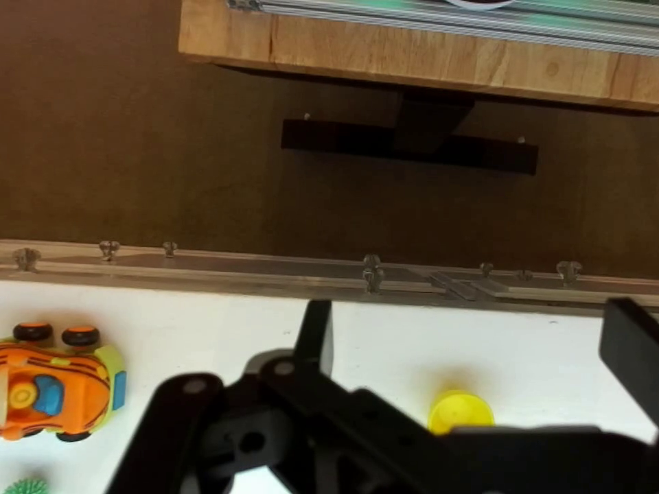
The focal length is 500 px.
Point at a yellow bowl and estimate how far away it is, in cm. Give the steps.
Position in the image: (458, 409)
Opposite edges: (429, 415), (487, 405)
Size in the image = √((487 - 429)² + (415 - 405)²) = 59 px
Real size ≈ 5.3 cm
Depth = focal length × real size / size in the image = 500 × 5.3 / 59 = 44.9 cm
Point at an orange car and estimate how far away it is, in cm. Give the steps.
Position in the image: (40, 388)
Opposite edges: (45, 429), (48, 325)
Size in the image = √((48 - 45)² + (429 - 325)²) = 104 px
Real size ≈ 9.0 cm
Depth = focal length × real size / size in the image = 500 × 9.0 / 104 = 43.3 cm
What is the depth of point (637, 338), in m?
0.138
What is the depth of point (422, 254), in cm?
135.9
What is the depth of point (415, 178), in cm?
134.7
